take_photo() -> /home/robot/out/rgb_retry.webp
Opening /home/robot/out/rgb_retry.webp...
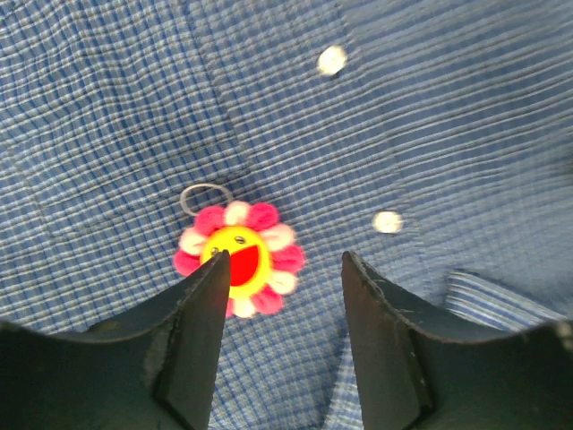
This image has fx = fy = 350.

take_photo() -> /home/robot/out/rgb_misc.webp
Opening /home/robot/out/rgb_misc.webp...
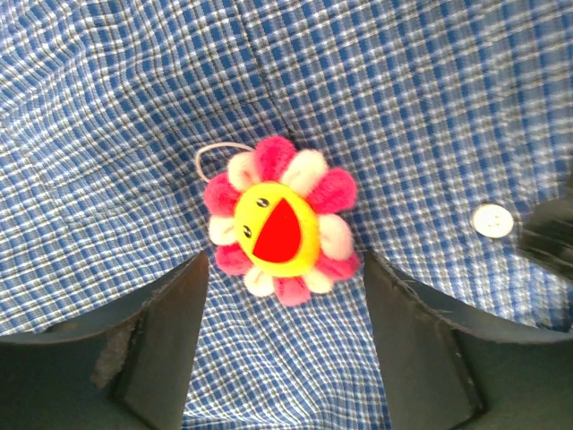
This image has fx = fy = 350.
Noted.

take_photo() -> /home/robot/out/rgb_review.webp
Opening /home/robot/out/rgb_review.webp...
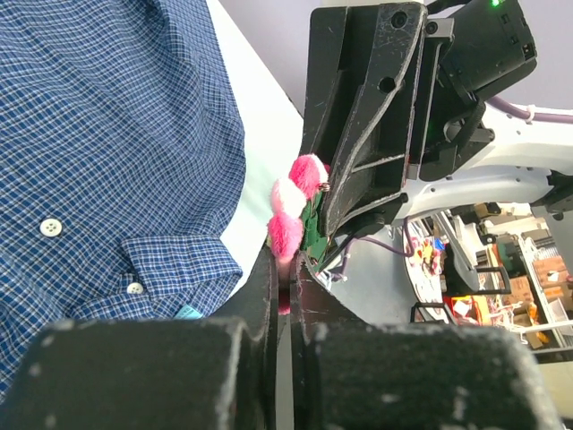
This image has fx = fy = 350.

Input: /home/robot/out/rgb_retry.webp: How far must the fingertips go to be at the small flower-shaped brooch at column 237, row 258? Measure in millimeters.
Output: 36
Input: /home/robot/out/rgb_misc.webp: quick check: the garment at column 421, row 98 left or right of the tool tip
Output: right
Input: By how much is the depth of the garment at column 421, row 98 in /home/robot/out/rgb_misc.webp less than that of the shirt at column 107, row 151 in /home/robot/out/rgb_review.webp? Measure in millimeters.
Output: 179
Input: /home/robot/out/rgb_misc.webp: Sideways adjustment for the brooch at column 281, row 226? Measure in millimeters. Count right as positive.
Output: -1
